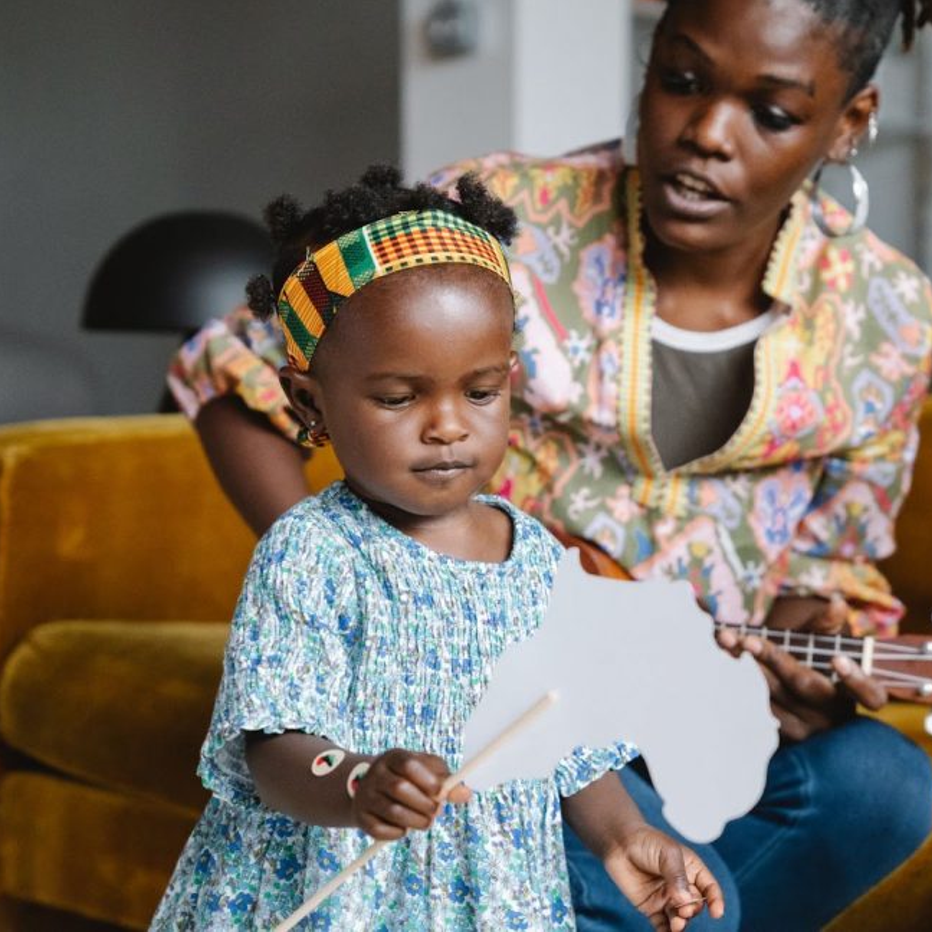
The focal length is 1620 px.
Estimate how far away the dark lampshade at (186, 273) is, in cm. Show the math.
Endpoints: (95, 267), (268, 267)
Real span ≈ 32.9 cm
Span in pixels = 268 − 95 = 173 px
Distance from the camera = focal length × real span / span in pixels = 1620 × 32.9 / 173 = 308.1 cm
